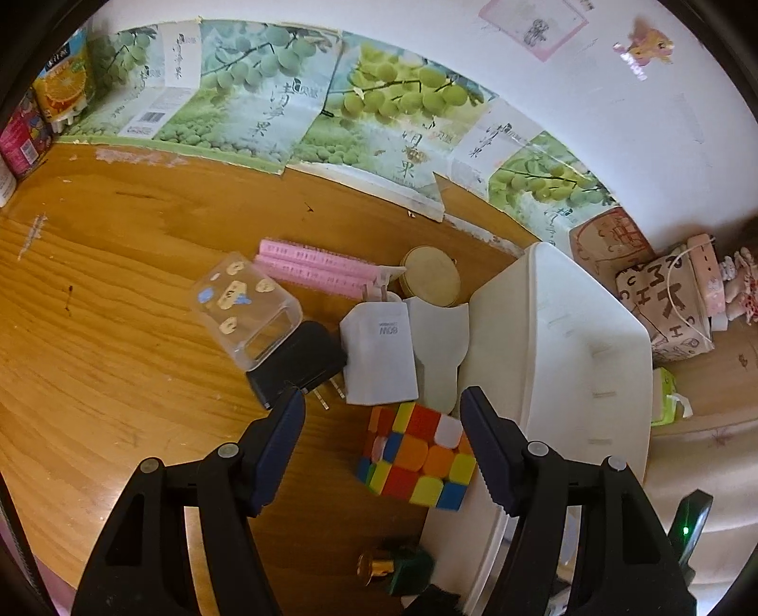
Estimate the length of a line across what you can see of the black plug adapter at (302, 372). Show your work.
True span ≈ 3.3 cm
Endpoints: (283, 342), (314, 389)
Span in the image = √((314 − 283)² + (389 − 342)²) = 56 px
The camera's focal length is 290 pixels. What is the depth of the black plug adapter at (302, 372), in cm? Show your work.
Depth = focal length × true span ÷ span in the image = 290 × 3.3 ÷ 56 = 17.1 cm
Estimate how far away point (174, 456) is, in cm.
13.8
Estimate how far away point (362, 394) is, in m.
0.152
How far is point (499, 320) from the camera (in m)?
0.192
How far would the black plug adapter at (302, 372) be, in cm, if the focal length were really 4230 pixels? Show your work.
Depth = focal length × true span ÷ span in the image = 4230 × 3.3 ÷ 56 = 249.3 cm
